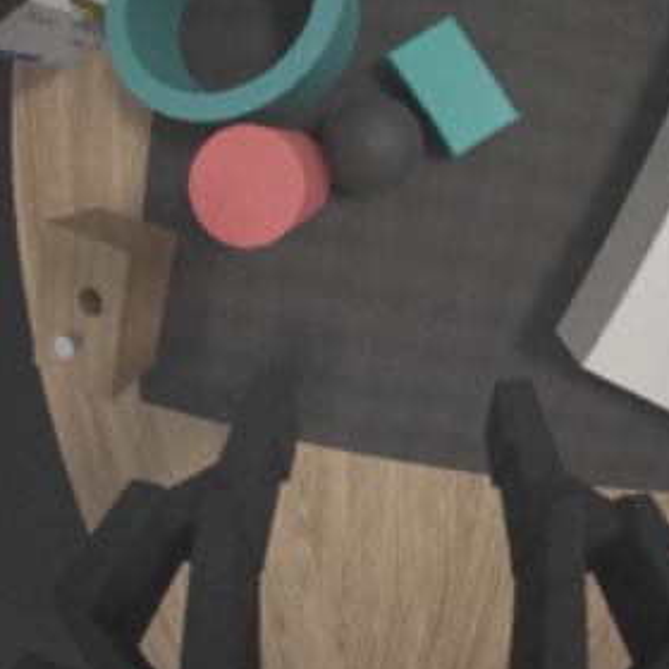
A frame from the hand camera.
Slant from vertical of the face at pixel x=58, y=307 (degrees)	90
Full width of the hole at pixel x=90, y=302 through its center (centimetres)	1.3
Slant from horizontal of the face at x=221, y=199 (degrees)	0
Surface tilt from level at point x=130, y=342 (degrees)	90
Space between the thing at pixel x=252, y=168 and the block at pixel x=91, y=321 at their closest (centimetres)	3.9
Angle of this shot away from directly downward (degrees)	23
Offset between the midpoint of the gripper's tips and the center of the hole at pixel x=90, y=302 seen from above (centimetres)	13.2
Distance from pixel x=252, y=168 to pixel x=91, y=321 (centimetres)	10.2
